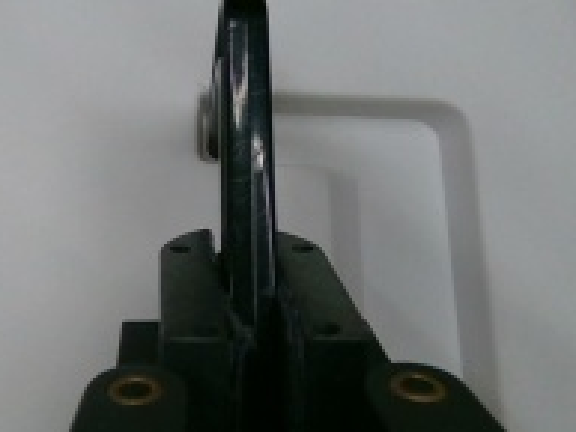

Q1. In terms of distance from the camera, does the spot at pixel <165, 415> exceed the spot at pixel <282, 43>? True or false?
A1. false

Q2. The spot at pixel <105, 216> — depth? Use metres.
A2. ~0.13 m

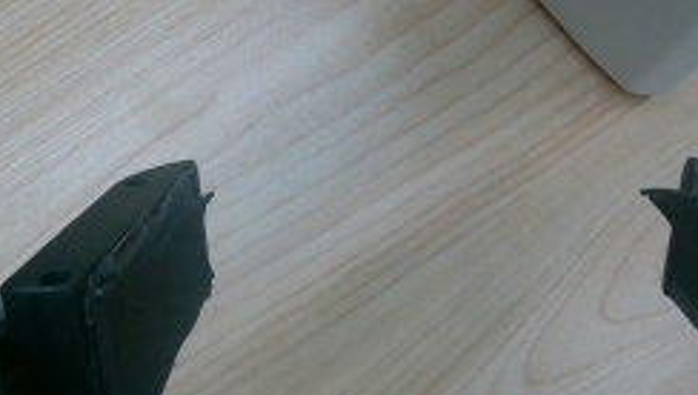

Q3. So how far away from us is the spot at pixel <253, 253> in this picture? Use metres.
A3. ~0.20 m

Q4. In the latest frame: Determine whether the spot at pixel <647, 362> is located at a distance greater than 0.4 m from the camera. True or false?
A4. false

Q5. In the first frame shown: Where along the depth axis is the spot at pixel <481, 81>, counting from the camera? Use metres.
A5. ~0.16 m

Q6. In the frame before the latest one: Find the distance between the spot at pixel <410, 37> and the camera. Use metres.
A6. ~0.16 m

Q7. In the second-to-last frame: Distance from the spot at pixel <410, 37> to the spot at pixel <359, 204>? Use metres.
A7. ~0.04 m

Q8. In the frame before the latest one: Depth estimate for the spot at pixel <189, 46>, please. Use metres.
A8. ~0.15 m

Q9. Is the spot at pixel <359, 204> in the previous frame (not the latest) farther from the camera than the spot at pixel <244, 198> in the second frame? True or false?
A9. false

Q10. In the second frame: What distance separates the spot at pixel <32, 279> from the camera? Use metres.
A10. ~0.07 m

